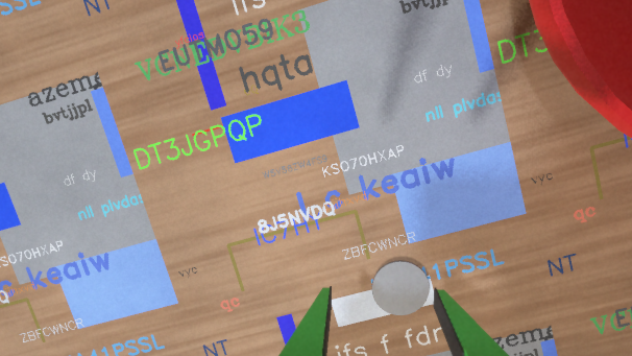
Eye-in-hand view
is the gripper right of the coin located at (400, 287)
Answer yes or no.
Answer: no
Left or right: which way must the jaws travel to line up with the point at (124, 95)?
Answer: The answer is left.
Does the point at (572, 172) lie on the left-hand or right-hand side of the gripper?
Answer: Easy: right.
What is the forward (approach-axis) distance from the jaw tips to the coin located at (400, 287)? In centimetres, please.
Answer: The coin located at (400, 287) is 5.7 cm ahead.
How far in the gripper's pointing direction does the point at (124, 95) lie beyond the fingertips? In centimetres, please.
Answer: Estimated 6.1 cm.
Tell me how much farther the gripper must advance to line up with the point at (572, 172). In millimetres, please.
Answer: About 60 mm along the axis.
